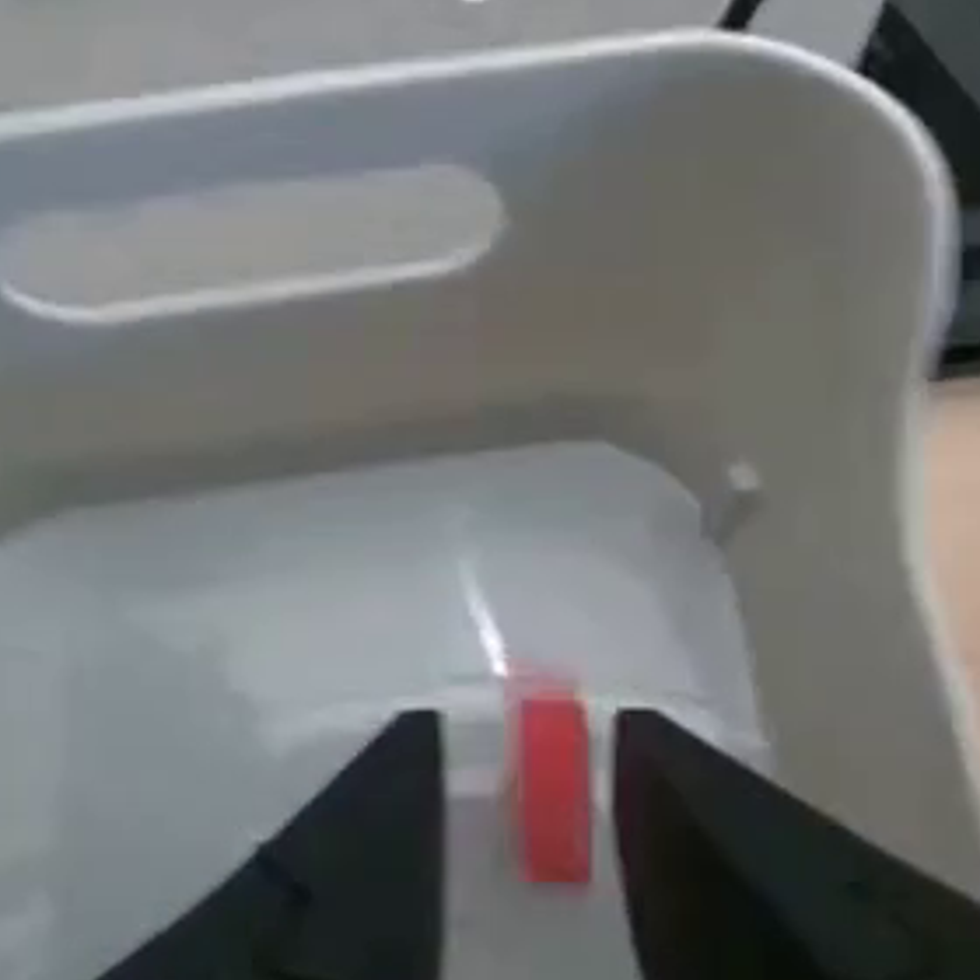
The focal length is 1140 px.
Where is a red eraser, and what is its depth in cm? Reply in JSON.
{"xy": [547, 712], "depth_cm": 15.7}
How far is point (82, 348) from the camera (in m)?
0.137
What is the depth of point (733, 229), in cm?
12.2
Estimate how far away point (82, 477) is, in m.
0.162
